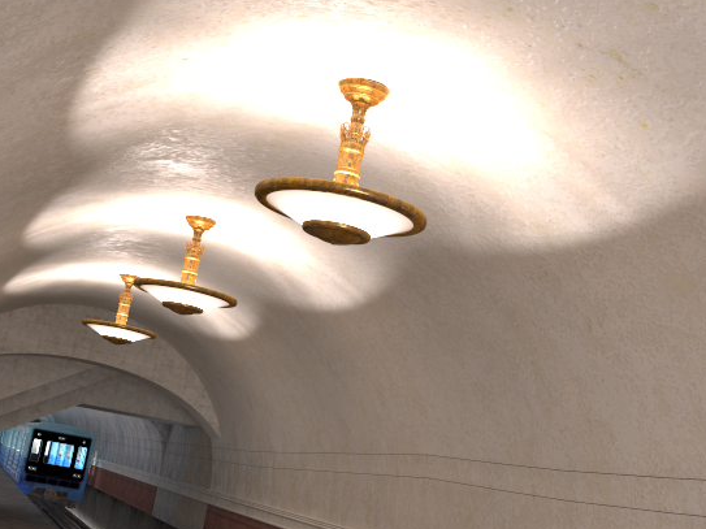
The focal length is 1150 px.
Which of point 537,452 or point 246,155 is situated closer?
point 246,155

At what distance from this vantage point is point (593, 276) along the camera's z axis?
756 cm

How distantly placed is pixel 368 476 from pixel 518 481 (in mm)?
3885

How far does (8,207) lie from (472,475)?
4722 millimetres

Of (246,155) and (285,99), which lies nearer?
(285,99)

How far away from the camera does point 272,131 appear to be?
804 centimetres

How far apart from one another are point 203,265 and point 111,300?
5.68m

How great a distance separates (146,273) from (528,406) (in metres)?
7.49

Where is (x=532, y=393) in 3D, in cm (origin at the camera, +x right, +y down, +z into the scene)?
(145, 104, 919)

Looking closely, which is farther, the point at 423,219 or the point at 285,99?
the point at 285,99

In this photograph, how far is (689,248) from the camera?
652 cm

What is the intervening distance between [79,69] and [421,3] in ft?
5.57

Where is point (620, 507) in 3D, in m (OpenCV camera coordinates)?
(1.94, 1.76, 8.18)

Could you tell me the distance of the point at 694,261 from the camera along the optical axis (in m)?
6.55

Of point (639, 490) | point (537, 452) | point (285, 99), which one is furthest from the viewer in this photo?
point (537, 452)

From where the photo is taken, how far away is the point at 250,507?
60.3 feet

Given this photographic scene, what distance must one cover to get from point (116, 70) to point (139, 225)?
5999 mm

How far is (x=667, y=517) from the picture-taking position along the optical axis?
25.0 feet

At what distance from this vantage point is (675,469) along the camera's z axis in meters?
7.52

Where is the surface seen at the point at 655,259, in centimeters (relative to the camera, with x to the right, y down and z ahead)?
(182, -3, 685)

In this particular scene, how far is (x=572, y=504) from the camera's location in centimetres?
884

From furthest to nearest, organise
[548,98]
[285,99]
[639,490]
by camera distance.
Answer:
[639,490], [285,99], [548,98]

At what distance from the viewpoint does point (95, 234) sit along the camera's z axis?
40.8 feet
